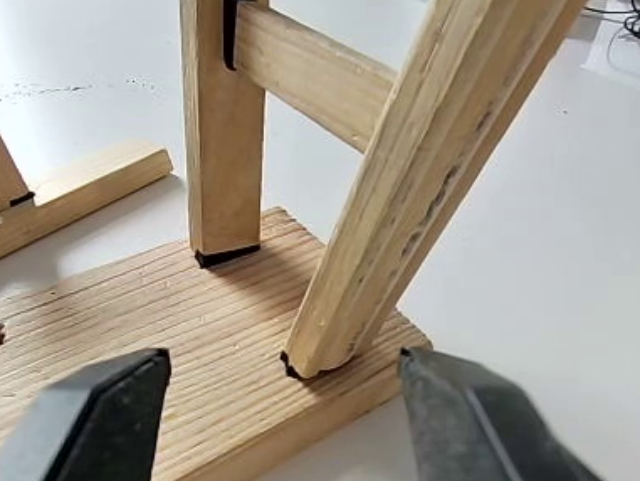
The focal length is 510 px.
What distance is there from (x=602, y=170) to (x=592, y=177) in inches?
0.55

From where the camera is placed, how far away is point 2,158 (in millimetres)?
288

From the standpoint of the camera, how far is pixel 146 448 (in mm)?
85

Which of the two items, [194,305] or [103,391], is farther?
[194,305]

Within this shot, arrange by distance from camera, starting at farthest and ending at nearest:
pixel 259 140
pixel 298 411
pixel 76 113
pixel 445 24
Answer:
pixel 76 113 → pixel 259 140 → pixel 298 411 → pixel 445 24

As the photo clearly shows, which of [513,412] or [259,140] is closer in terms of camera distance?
[513,412]

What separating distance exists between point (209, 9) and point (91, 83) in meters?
0.307

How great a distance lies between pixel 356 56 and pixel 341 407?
0.425 feet

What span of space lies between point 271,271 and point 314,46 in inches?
4.36

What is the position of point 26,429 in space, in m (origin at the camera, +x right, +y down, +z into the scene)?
(-0.039, 0.025, 0.064)

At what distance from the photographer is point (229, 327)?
227 mm

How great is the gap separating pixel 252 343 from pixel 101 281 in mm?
87

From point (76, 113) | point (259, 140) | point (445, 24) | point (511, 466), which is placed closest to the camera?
point (511, 466)

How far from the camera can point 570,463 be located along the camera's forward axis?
6.1 cm

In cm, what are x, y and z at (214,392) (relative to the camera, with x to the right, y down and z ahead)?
(-4.3, 6.1, 19.7)

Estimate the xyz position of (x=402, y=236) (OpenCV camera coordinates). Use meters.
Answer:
(0.025, -0.001, 0.160)

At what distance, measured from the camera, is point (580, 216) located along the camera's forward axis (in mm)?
355

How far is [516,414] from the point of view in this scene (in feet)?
0.223

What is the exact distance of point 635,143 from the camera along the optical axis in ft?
1.440

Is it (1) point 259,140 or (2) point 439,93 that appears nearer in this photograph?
(2) point 439,93

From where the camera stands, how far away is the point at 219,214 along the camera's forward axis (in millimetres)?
257

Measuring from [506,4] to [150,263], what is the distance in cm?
20.0

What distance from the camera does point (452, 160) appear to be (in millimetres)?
145
